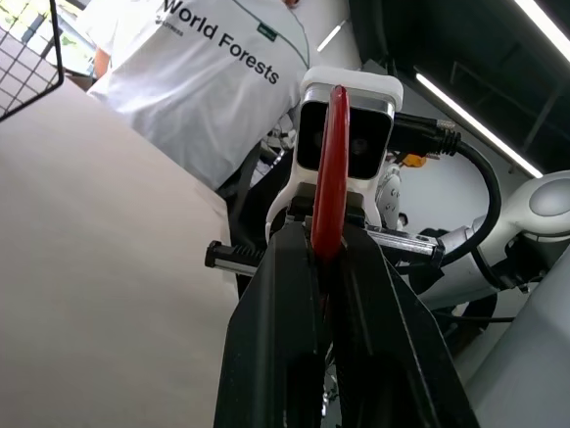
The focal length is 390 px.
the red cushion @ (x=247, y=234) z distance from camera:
Not in this picture
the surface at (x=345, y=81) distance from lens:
7.4 inches
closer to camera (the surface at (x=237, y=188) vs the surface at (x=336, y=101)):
The surface at (x=336, y=101)
